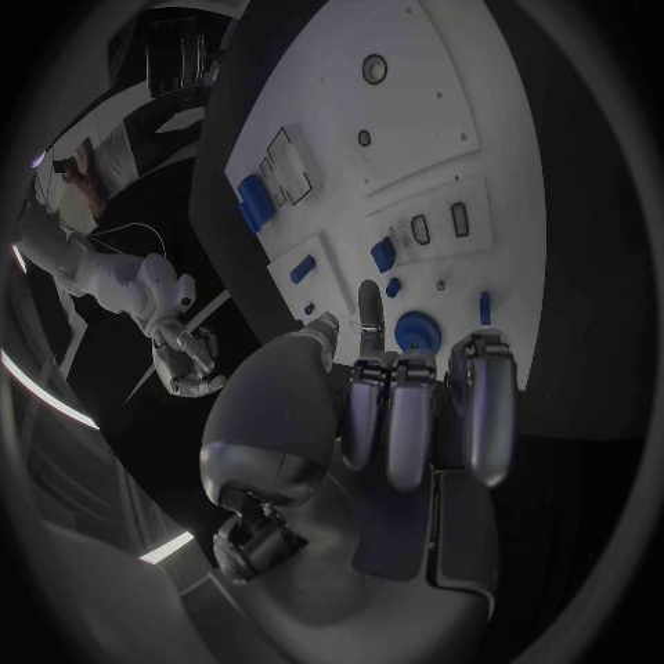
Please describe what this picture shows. A dim, wide-angle view shows a robotic hand reaching over a white table that holds several blue parts and boards with cut-outs, with a second robotic hand and part of a person visible at the left.
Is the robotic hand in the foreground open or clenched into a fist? The robotic hand in the foreground is open, with its fingers extended.
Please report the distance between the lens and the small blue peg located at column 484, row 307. 5.4 in
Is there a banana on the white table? No, there is not.
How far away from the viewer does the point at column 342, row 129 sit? 5.2 in
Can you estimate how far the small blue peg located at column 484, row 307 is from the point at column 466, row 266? 1.4 in
